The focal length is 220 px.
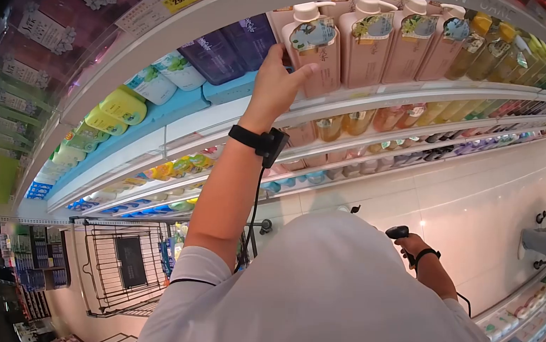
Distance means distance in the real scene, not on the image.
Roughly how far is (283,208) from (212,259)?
1.15 metres

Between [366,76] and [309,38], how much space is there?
0.16m

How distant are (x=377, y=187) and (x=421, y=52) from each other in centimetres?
113.1

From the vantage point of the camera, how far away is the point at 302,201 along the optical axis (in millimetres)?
1380

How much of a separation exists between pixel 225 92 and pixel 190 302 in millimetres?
398

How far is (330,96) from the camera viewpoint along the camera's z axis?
396mm

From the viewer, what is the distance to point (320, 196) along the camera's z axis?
54.65 inches

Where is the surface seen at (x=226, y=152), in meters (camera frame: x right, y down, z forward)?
(-0.068, -0.028, 0.313)

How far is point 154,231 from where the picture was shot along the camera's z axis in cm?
107.1

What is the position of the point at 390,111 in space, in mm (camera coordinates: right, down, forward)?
(326, -176, 532)

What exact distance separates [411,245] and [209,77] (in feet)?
2.14

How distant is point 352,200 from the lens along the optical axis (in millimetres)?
1340

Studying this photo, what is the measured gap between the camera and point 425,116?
1.814 feet

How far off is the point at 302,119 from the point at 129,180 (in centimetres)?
77.3

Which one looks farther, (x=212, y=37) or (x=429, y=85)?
(x=429, y=85)

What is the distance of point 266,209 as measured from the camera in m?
1.39

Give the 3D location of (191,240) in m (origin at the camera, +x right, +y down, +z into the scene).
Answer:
(-0.128, 0.104, 0.307)

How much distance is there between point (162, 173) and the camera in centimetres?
74.9

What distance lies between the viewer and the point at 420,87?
0.36m
